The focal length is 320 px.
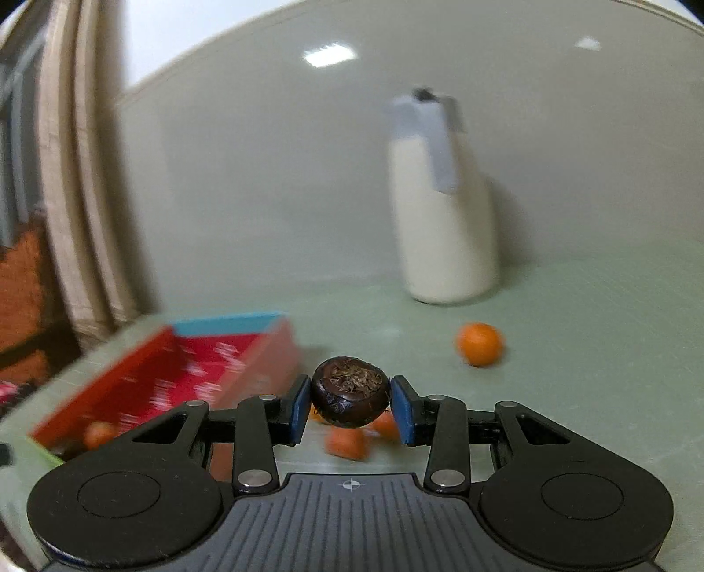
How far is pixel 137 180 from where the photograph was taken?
61.4cm

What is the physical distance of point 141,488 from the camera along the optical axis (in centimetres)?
4.6

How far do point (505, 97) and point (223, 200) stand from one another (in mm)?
539

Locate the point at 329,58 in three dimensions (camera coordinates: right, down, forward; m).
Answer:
(-0.034, -0.415, 0.450)

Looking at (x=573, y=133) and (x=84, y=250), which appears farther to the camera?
(x=84, y=250)

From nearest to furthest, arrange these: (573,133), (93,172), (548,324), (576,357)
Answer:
(576,357)
(548,324)
(573,133)
(93,172)

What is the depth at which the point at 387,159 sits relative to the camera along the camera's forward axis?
1.626 feet

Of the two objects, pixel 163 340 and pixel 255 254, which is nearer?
pixel 163 340

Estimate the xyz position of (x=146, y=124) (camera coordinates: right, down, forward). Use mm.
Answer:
(-459, -401, 562)

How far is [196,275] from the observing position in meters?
0.657

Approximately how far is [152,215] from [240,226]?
0.248 metres

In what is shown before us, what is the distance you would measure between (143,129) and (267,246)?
433 mm

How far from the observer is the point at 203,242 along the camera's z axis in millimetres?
625

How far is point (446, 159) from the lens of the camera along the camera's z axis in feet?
0.983

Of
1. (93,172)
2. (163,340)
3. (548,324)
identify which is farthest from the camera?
(93,172)

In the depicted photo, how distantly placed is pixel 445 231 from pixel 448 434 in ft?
1.062

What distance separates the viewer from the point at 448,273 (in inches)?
15.11

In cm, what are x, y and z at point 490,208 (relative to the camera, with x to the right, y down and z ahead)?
(17.8, -11.8, 38.1)

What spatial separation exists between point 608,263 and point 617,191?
14.3 cm

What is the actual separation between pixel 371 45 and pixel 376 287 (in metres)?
0.418

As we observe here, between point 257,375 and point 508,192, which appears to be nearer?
point 257,375

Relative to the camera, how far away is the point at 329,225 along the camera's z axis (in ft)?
1.823

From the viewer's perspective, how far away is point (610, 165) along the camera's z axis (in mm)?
399
